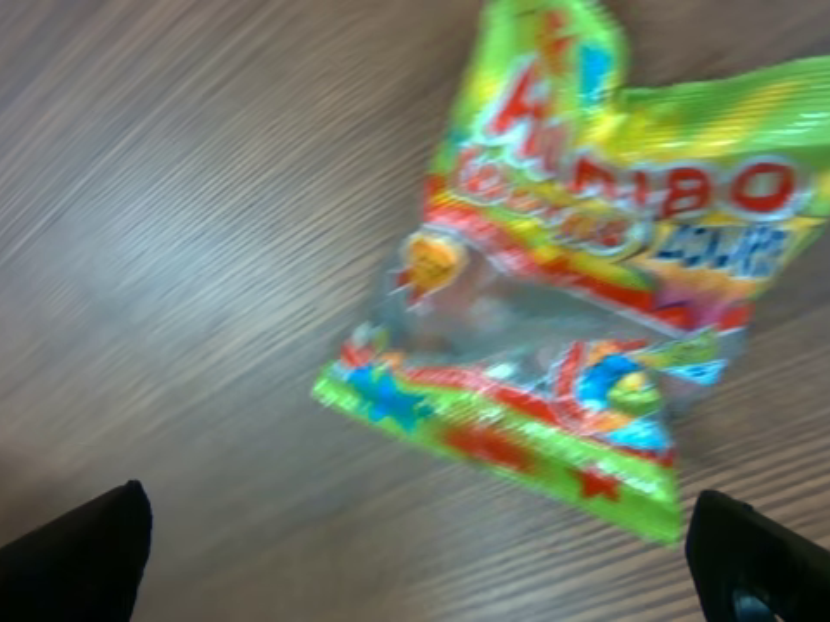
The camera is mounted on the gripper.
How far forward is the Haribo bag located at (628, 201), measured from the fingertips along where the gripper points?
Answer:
Along the tool axis, the Haribo bag sits beyond the tool tip by 4.6 inches.
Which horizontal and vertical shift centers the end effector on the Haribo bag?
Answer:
To point right at the Haribo bag, I need to shift 2.8 inches to the right and 1.0 inches up.
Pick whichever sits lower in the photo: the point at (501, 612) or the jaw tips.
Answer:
The point at (501, 612) is lower in the photo.
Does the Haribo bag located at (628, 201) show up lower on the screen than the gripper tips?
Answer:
No.
